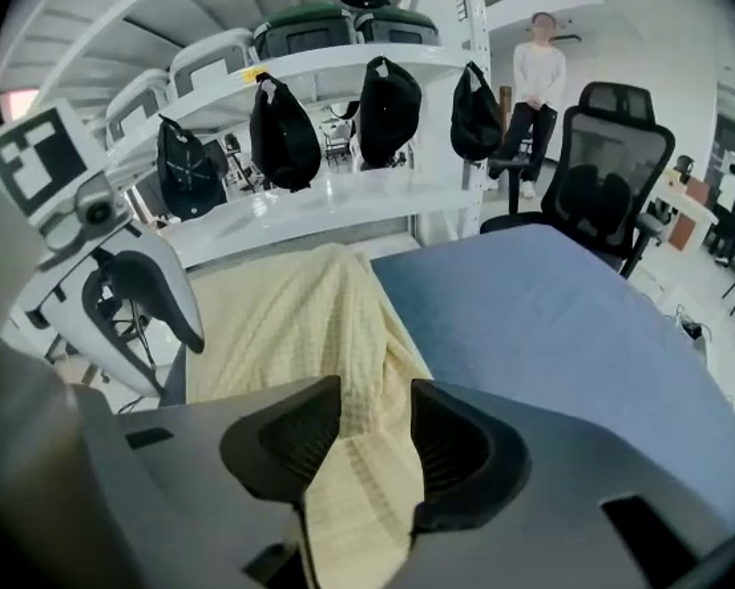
real distance the point at (223,121) to the point at (485,267) ... 114.0 cm
the point at (429,346) vs the point at (532,246) nearer ... the point at (429,346)
Euclidean distance the point at (453,235) to the point at (507,218) ... 26.1 cm
range to the point at (507,218) ... 74.0 cm
camera range to the point at (404,224) ... 130.9 cm
